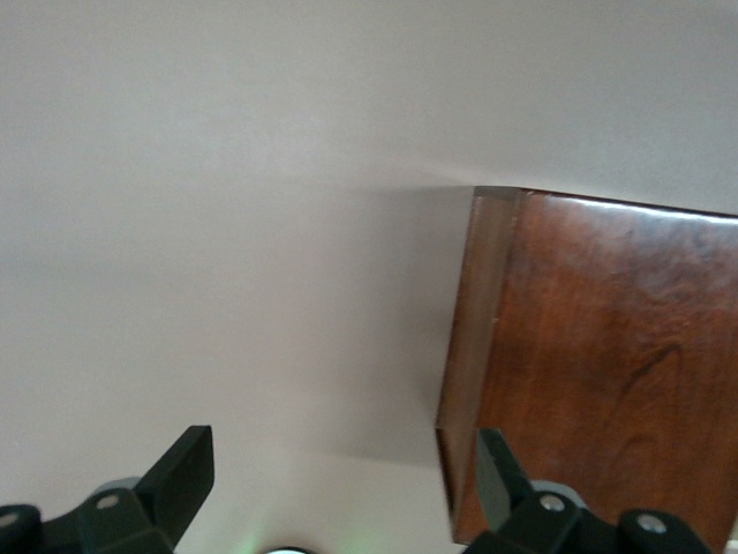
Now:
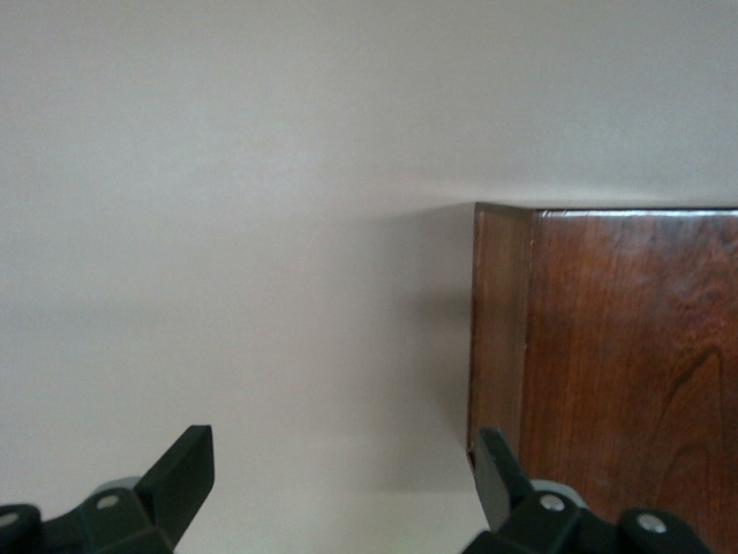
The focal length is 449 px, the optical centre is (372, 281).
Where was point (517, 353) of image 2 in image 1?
[488, 327]
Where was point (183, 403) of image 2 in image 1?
[171, 343]
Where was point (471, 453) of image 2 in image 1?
[438, 430]
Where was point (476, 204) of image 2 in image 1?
[475, 188]
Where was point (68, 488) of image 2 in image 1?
[52, 410]
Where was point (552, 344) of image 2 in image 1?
[522, 321]
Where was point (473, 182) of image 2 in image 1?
[476, 167]
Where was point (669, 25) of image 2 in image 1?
[688, 38]
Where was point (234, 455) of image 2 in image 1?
[213, 400]
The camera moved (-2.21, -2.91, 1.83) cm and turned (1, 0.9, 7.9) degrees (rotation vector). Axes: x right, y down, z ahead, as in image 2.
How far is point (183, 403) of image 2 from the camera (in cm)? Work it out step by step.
Same point in image 1: (171, 343)
Lens distortion: small
Corrected for the turn = (171, 343) rotated by (-1, -0.9, -7.9) degrees = (173, 379)
Parallax in y = 379 - 403 = -24 px
Pixels from centre = 379 - 281 = 98 px
Depth = (focal length * move down - pixels from centre * move ahead) / parallax = (449 * (-2.91) - 98 * 1.83) / (-24) = (-1306.59 - 179.34) / (-24) = -1485.93 / (-24) = 61.9 cm
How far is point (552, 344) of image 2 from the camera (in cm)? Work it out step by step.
Same point in image 1: (522, 321)
Lens distortion: small
Corrected for the turn = (522, 321) rotated by (-1, -0.9, -7.9) degrees = (519, 308)
Parallax in y = 308 - 344 = -36 px
Pixels from centre = 308 - 281 = 27 px
Depth = (focal length * move down - pixels from centre * move ahead) / parallax = (449 * (-2.91) - 27 * 1.83) / (-36) = (-1306.59 - 49.41) / (-36) = -1356 / (-36) = 37.7 cm
